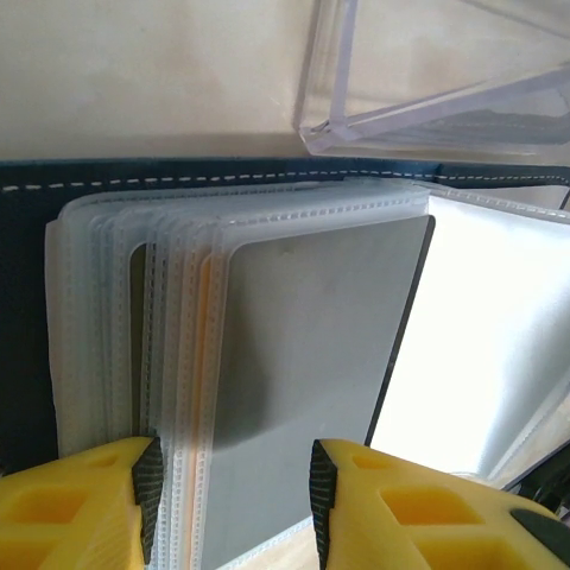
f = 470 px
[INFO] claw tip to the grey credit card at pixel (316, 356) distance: 0.027 m
